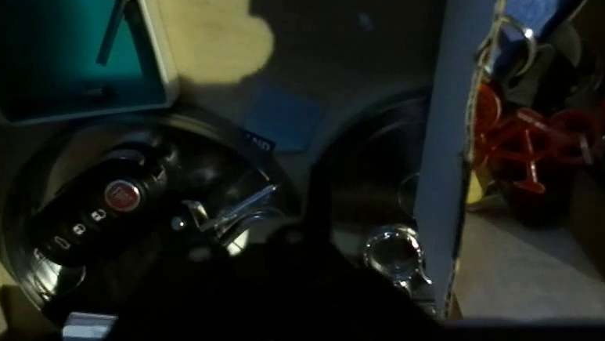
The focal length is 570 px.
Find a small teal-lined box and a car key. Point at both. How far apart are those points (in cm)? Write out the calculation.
Small teal-lined box: at (55, 23), depth ~ 22.4 cm
Car key: at (109, 204), depth ~ 24.3 cm
Offset in the image plane ~ 7.4 cm
Depth offset = 24.3 - 22.4 = 1.9 cm
Straight-line distance = sqrt(offset in the image plane**2 + depth offset**2) = sqrt(7.4**2 + 1.9**2) = 7.6 cm
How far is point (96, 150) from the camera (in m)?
0.249
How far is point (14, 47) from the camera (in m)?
0.226
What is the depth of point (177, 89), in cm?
23.9
